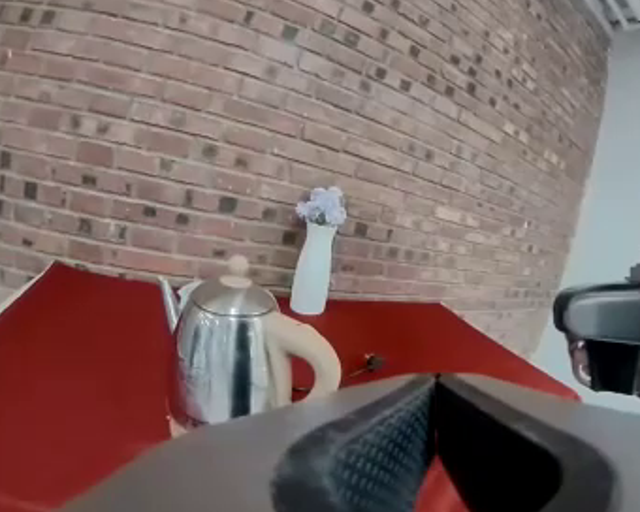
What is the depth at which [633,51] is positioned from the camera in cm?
75.3

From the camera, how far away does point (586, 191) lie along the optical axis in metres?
1.13

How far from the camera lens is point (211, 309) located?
1.045 ft

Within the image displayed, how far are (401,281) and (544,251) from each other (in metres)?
0.89

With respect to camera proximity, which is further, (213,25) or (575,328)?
(213,25)

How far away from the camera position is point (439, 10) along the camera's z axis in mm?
701

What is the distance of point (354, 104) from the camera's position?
760mm

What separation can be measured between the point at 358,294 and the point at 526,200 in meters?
0.88

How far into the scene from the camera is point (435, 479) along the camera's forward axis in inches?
12.73

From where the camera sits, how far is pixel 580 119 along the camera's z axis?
97.3 centimetres

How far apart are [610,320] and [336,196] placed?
0.70 metres

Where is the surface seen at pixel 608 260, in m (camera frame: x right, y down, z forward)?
(1.536, 0.066, 1.009)

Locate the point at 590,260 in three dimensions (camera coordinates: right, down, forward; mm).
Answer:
(1491, 63, 1113)

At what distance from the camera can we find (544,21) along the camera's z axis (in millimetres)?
769

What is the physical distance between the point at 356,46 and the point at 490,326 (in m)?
1.31

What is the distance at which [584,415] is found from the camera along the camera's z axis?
0.162 ft

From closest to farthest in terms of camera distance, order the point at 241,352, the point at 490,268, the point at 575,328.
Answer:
the point at 575,328
the point at 241,352
the point at 490,268

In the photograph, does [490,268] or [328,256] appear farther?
[490,268]

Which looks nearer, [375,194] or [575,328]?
[575,328]

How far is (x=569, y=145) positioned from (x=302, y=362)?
156.8 centimetres

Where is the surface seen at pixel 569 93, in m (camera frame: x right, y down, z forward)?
(1.198, -0.849, 0.909)

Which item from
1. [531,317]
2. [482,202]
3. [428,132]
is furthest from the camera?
[531,317]

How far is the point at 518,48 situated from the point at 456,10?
358mm
